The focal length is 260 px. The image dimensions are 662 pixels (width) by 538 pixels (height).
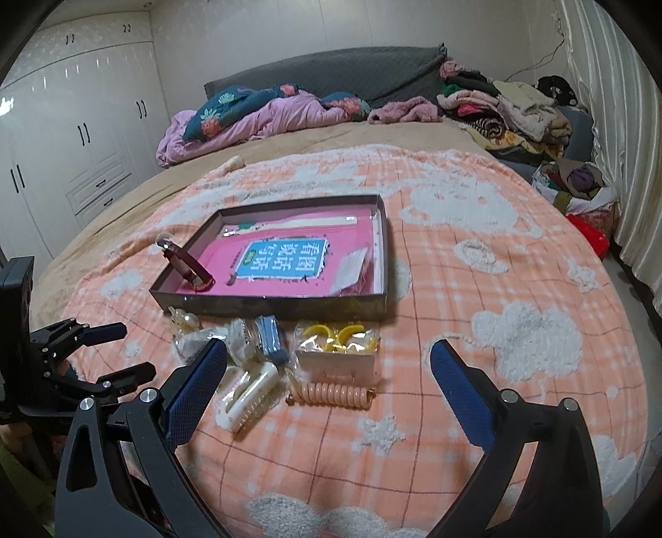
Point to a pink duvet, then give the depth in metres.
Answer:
[257,120], 1.335 metres

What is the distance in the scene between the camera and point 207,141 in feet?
4.46

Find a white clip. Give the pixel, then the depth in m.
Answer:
[248, 393], 0.189 m

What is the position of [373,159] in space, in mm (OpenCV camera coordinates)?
(128, -321, 668)

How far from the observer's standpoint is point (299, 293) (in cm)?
29.3

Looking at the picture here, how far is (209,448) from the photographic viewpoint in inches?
6.57

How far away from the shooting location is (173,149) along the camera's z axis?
1.34 meters

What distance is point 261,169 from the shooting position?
2.448 feet

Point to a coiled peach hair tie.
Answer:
(331, 395)

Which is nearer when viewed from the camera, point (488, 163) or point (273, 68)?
point (488, 163)

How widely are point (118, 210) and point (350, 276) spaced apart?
1.24 m

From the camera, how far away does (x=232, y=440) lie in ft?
0.57

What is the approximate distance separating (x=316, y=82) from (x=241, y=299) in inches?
81.75

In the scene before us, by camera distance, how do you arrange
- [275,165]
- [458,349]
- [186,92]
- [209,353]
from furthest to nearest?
1. [186,92]
2. [275,165]
3. [458,349]
4. [209,353]

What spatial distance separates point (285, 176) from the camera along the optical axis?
64.7 cm

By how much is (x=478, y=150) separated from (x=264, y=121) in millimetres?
1233

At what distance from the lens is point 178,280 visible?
13.28 inches

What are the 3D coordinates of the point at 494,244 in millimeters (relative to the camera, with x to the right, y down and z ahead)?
(236, -39, 306)

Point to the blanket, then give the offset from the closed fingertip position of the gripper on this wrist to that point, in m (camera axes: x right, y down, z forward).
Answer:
[517,331], offset (0.191, 0.024, 0.072)

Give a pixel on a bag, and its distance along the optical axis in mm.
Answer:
(339, 337), 231 mm

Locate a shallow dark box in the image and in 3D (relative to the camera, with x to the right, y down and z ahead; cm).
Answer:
[381,298], at (4.7, 2.4, 22.6)

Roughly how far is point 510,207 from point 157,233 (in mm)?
727

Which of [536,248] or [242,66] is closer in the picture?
[536,248]
